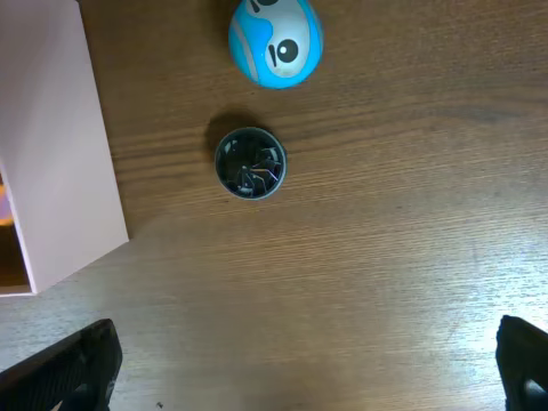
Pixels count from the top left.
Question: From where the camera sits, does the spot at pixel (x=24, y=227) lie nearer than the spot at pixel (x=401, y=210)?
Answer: yes

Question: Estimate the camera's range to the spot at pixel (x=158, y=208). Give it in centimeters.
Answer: around 31.3 cm

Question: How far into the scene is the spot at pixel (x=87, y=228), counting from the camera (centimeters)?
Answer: around 27.1 cm

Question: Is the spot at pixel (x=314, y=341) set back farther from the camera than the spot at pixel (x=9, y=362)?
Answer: no

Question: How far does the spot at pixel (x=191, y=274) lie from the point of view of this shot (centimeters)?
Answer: around 32.2 cm

